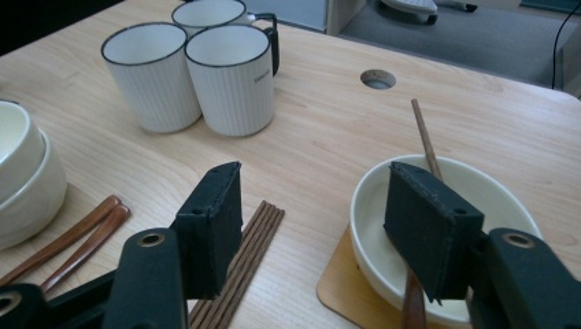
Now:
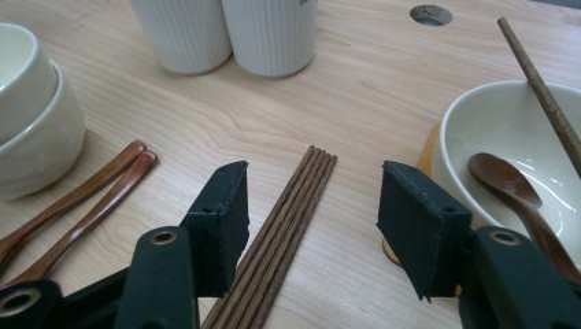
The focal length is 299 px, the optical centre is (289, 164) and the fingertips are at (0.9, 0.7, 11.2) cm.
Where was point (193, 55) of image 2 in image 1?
[167, 117]
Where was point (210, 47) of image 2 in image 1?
[181, 110]
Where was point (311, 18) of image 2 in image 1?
[266, 91]
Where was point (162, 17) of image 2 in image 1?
[139, 89]
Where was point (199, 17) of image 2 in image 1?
[171, 88]
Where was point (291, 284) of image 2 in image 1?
[236, 326]
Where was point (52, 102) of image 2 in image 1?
[40, 167]
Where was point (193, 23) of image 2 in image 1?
[166, 94]
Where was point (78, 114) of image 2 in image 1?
[61, 175]
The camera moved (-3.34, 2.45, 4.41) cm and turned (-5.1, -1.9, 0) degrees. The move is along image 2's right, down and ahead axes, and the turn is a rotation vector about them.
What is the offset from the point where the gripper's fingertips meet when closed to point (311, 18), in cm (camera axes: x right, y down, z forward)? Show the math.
Match in image 1: (266, 91)
Lens distortion: small
With the camera's turn undone = (266, 91) rotated by (5.1, 1.9, 0) degrees = (275, 62)
Disparity in y = 62 - 18 = 44 px
Pixels from centre = 62 - 164 = -102 px
Depth = (focal length · move down - pixels from centre · move ahead) / disparity = (299 · 2.45 - (-102) · 4.41) / 44 = (732.55 - (-449.82)) / 44 = 1182.37 / 44 = 26.9 cm
Right of the camera = (x - centre x) · depth / focal length = (311 - 289) · 26.9 / 299 = 2.0 cm
Down from the camera = (y - centre y) · depth / focal length = (18 - 164) · 26.9 / 299 = -13.1 cm
From the fingertips = (right, down, depth) - fingertips = (2.0, -13.1, 26.9) - (0.9, 0.7, 11.2) = (1.1, -13.8, 15.7) cm
Between the fingers? no
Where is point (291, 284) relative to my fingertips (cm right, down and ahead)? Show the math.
Match in image 1: (236, 326)
Lens distortion: small
With the camera's turn undone = (236, 326) rotated by (5.1, 1.9, 0) degrees = (248, 292)
Disparity in x = 248 - 291 = -43 px
Pixels from centre = 248 - 289 = -41 px
Depth = (focal length · move right - pixels from centre · move ahead) / disparity = (299 · (-3.34) - (-41) · 4.41) / (-43) = (-998.66 - (-180.81)) / (-43) = -817.85 / (-43) = 19.0 cm
Right of the camera = (x - centre x) · depth / focal length = (291 - 289) · 19.0 / 299 = 0.1 cm
Down from the camera = (y - centre y) · depth / focal length = (284 - 164) · 19.0 / 299 = 7.6 cm
From the fingertips = (right, down, depth) - fingertips = (0.1, 7.6, 19.0) - (0.9, 0.7, 11.2) = (-0.8, 6.9, 7.8) cm
Between the fingers? no
